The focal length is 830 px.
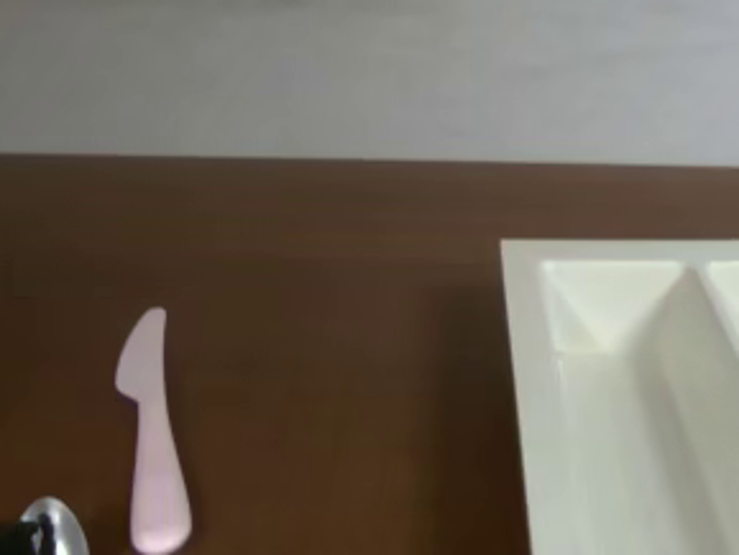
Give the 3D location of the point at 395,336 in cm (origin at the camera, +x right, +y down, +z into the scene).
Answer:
(1.4, 3.0, 42.8)

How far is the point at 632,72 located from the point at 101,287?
37.7 cm

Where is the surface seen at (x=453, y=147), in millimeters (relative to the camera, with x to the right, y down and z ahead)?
(64, -97, 614)

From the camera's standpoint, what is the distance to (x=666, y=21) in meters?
0.547

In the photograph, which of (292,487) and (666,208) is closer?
(292,487)

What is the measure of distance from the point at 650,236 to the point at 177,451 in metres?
0.308

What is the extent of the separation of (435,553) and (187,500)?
0.103 metres

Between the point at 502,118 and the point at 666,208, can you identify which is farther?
the point at 502,118

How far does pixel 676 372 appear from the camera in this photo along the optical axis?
1.264 feet

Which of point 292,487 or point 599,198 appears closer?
point 292,487

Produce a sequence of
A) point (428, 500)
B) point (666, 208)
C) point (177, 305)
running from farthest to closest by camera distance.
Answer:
point (666, 208) > point (177, 305) > point (428, 500)

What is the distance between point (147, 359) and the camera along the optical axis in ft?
1.379

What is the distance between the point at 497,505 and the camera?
1.063 ft

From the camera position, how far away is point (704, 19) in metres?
0.542

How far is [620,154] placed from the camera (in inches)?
23.51

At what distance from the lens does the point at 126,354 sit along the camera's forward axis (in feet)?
1.391

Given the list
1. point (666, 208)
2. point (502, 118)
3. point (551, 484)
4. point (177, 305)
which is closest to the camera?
point (551, 484)

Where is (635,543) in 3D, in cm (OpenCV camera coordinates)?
(10.2, 10.2, 31.1)

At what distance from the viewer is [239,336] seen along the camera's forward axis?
43.7cm

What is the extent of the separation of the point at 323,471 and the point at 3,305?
233 mm

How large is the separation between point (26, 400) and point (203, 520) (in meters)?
0.126

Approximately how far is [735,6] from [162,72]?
405 millimetres

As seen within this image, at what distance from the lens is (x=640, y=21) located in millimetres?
550
